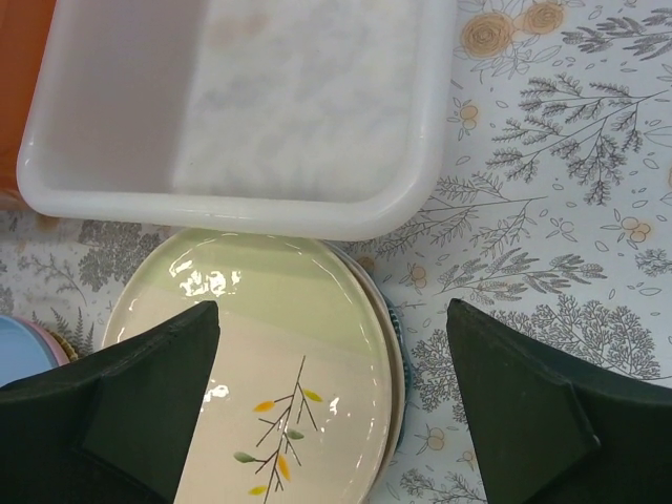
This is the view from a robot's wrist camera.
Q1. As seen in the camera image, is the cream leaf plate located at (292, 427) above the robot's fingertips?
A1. no

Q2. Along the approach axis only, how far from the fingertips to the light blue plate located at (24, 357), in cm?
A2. 10 centimeters

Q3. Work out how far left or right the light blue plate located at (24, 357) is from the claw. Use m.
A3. left: 0.30 meters

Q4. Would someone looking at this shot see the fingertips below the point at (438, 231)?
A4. yes

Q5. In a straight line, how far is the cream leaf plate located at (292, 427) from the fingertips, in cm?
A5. 12 centimeters

